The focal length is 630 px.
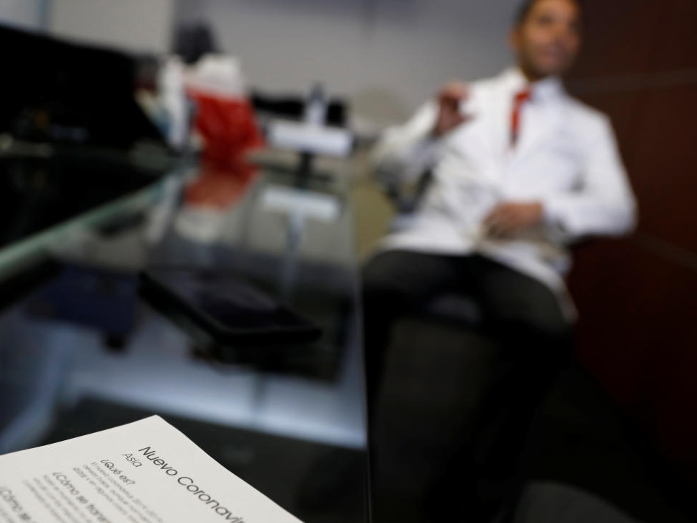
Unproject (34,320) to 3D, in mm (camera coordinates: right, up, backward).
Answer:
(-320, -60, -648)

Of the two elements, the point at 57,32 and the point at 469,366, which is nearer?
the point at 469,366

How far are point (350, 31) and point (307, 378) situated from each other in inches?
133

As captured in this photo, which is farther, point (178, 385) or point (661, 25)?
point (661, 25)

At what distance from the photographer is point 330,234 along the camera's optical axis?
4.34 ft

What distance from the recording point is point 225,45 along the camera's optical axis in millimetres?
3666

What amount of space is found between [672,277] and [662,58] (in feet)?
2.97

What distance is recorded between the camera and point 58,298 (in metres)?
0.72

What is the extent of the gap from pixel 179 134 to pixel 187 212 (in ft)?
2.99

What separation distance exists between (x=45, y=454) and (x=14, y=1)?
171cm

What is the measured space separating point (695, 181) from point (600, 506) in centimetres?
168

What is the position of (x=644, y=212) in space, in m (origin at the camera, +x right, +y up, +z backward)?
(1.11, 0.18, -2.33)

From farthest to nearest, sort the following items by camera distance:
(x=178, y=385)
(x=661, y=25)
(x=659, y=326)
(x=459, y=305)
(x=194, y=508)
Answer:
(x=661, y=25)
(x=659, y=326)
(x=459, y=305)
(x=178, y=385)
(x=194, y=508)

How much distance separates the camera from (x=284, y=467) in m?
0.45

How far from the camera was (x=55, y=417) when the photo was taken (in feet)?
1.49

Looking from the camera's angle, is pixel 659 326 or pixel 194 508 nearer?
pixel 194 508

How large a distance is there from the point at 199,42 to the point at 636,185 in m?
1.84

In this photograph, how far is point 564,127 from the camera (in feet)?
6.50

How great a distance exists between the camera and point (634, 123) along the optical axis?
2533 mm

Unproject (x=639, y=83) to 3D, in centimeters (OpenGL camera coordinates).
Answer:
(119, 73, -257)

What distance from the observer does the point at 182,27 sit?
3221 millimetres

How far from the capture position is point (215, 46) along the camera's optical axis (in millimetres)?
2989

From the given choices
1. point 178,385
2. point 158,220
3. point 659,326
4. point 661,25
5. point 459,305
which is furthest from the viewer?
point 661,25
